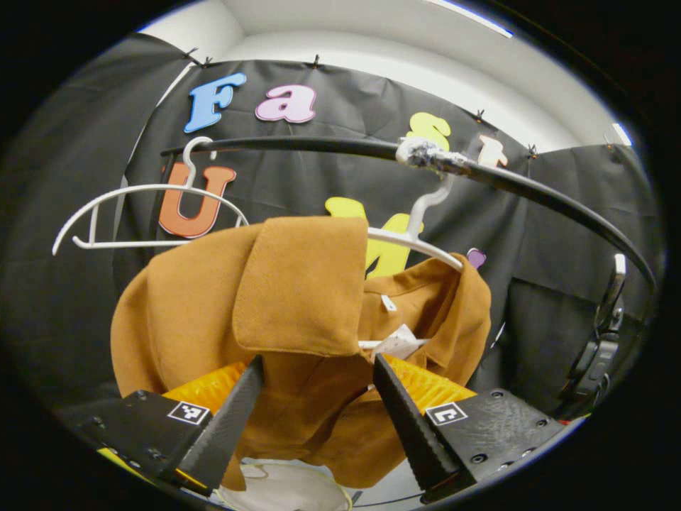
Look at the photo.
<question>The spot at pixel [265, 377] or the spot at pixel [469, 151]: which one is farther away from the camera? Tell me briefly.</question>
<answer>The spot at pixel [469, 151] is the farther one.</answer>
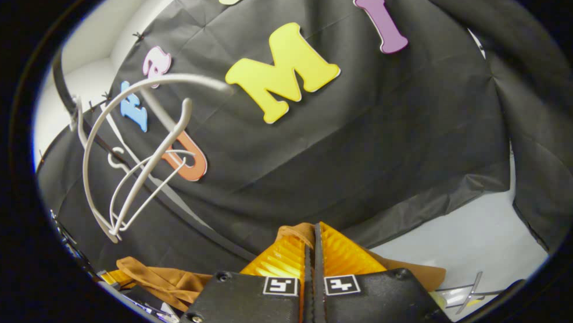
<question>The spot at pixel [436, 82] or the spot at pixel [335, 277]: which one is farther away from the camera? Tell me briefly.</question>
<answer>The spot at pixel [436, 82] is the farther one.</answer>
